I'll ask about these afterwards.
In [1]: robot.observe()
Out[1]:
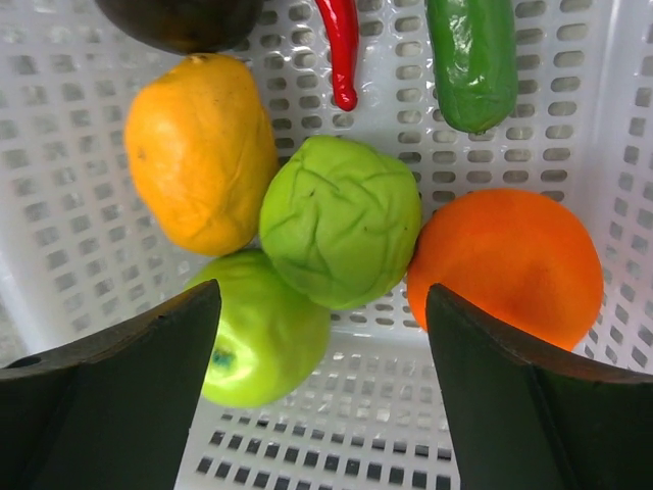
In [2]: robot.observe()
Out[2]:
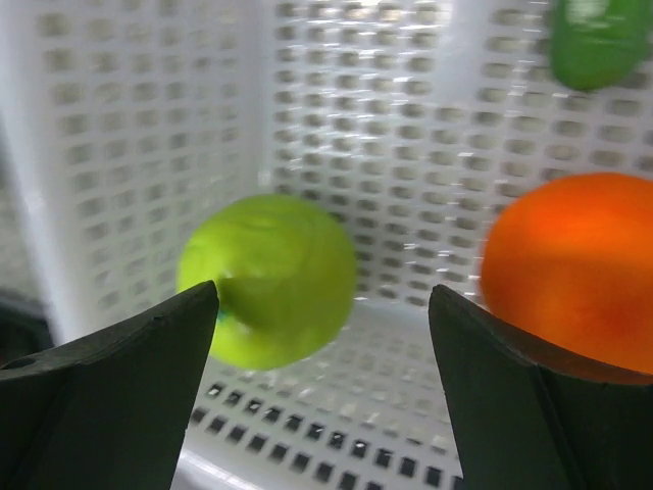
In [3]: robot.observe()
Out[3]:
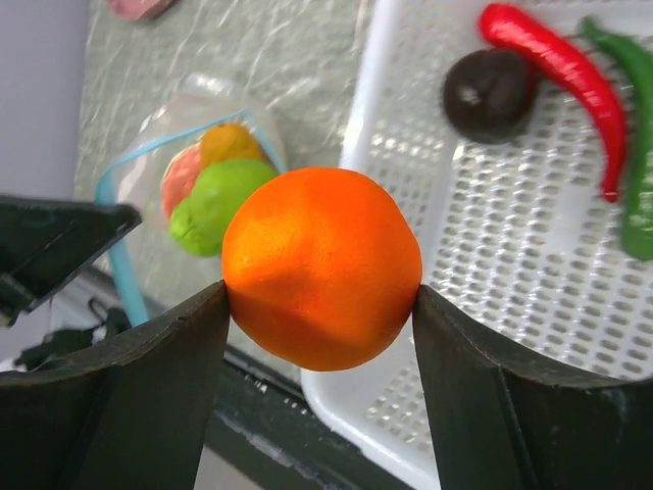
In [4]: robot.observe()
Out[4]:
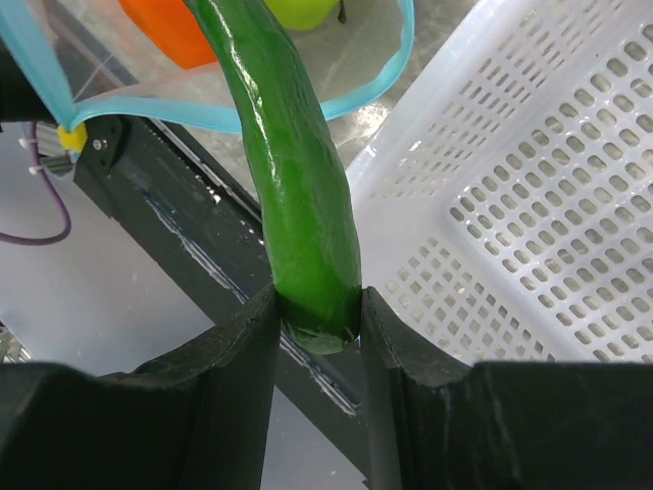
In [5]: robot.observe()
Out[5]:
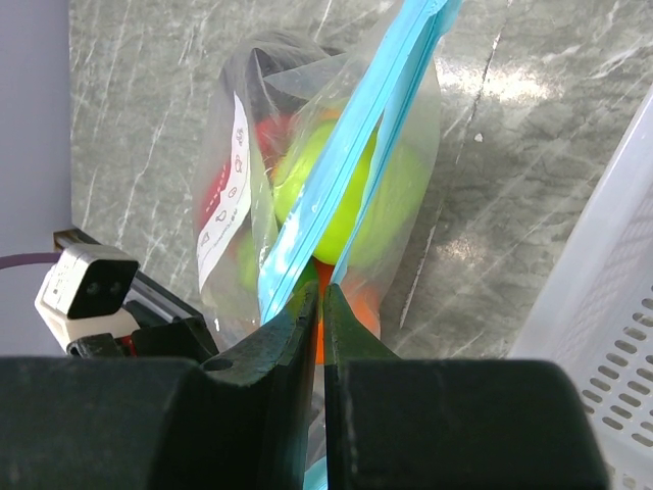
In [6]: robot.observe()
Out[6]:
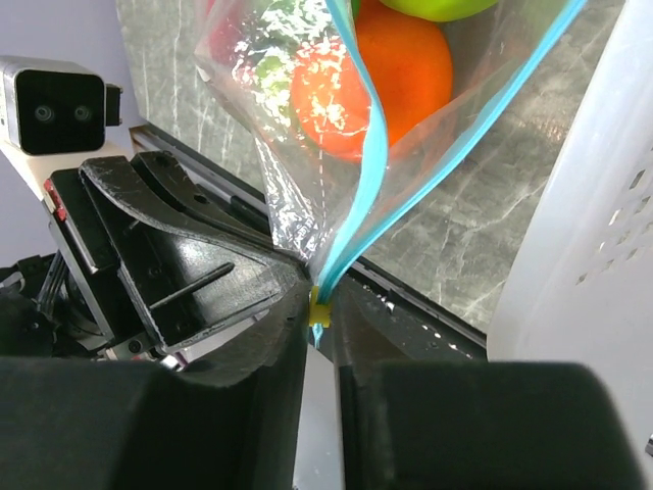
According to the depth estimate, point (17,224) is 55.0 cm from the camera.
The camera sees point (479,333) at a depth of 27.0 cm.
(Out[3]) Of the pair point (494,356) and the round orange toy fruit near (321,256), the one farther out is the round orange toy fruit near (321,256).
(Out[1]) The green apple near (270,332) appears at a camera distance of 17.3 cm.
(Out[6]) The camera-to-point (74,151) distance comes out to 22.1 cm.
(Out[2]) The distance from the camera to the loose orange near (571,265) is 12.1 cm.
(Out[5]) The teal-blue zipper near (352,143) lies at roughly 10.2 cm from the camera.
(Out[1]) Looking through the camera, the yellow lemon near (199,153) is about 15.2 cm away.
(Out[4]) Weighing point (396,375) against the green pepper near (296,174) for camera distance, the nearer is point (396,375).
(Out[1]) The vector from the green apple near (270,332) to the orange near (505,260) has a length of 9.9 cm.
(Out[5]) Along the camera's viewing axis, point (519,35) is 23.1 cm out.
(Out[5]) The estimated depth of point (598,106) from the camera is 21.7 cm.
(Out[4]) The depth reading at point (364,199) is 18.9 cm.
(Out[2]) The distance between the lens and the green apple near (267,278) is 15.0 cm.
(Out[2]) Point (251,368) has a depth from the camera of 16.2 cm.
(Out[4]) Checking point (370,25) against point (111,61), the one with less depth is point (370,25).
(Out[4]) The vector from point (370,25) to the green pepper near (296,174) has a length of 19.1 cm.
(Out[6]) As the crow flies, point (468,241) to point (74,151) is 23.3 cm.
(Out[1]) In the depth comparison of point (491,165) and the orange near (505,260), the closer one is the orange near (505,260).
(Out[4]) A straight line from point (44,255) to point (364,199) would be 52.9 cm long.
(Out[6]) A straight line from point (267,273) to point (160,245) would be 6.3 cm long.
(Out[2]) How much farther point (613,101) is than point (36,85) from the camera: 2.2 cm.
